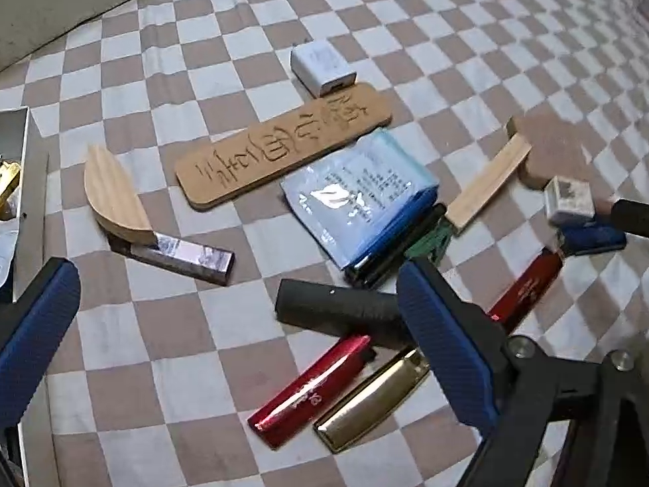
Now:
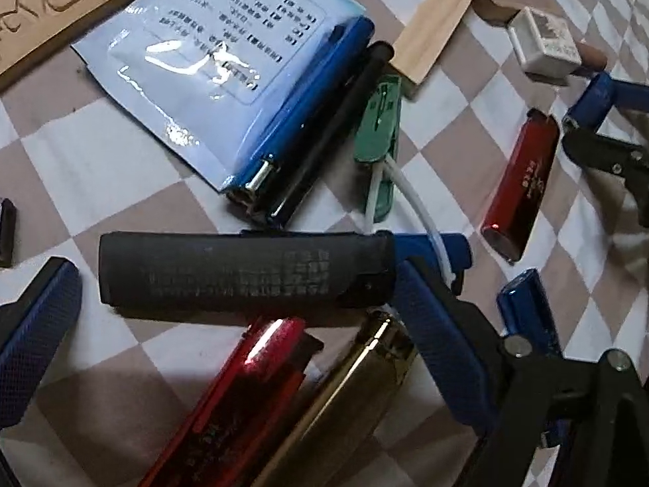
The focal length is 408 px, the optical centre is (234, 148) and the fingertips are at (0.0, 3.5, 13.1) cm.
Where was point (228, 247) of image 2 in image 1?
[340, 293]
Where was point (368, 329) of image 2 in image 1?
[404, 352]
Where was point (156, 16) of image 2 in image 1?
[323, 175]
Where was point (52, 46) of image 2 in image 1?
[265, 180]
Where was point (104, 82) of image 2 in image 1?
[292, 205]
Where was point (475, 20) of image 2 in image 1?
[517, 187]
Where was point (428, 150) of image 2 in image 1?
[460, 266]
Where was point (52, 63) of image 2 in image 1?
[264, 188]
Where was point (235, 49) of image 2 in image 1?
[362, 199]
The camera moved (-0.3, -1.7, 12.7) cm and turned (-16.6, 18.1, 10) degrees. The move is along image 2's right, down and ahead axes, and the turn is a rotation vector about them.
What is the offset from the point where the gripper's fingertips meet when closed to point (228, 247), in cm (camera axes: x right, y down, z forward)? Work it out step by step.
Same point in image 1: (340, 293)
Lens distortion: too large to triangulate
Depth by eye ≈ 10.4 cm
Right of the camera = (x - centre x) * depth / focal length = (228 - 234) * 10.4 / 408 = -0.2 cm
Down from the camera = (y - centre y) * depth / focal length = (247 - 148) * 10.4 / 408 = 2.5 cm
From the fingertips = (right, down, depth) - fingertips = (-0.2, 2.5, 10.4) - (0.0, 3.5, 13.1) = (-0.2, -1.0, -2.7) cm
Is that point where the fingertips would close? maybe
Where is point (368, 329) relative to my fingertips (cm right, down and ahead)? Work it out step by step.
Same point in image 1: (404, 352)
Lens distortion: too large to triangulate
Depth by eye ≈ 11.1 cm
Right of the camera ≈ 4.1 cm
Down from the camera ≈ 5.5 cm
From the fingertips = (right, down, depth) - fingertips = (4.1, 5.5, 11.1) - (0.0, 3.5, 13.1) = (4.1, 2.0, -2.0) cm
Is that point where the fingertips would close? maybe
